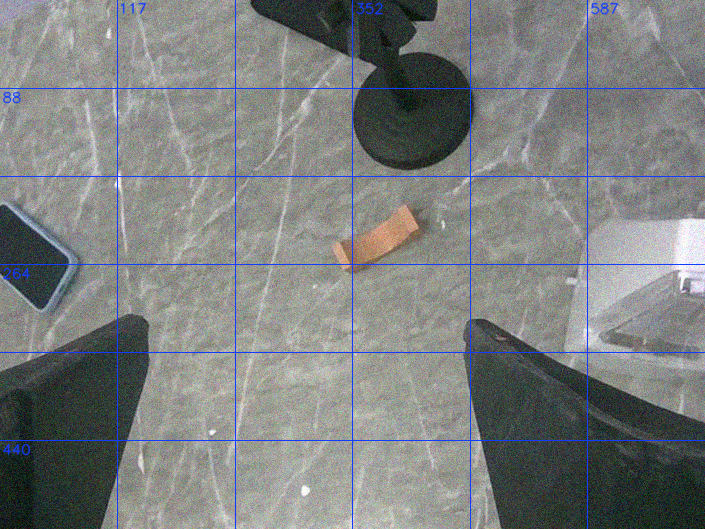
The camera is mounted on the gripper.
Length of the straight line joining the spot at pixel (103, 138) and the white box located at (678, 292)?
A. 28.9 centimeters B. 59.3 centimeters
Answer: B.
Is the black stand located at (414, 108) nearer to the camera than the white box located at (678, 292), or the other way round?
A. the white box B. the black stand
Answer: A.
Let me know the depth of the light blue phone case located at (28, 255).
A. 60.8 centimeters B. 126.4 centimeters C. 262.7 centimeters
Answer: A.
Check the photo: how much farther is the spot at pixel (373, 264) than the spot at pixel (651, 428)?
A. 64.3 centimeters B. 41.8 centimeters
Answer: B.
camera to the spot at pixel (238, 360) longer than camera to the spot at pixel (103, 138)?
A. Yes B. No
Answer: B.
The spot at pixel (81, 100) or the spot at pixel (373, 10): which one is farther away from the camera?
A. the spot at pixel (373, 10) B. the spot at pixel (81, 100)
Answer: B.
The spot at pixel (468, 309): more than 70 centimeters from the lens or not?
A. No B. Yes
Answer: A.
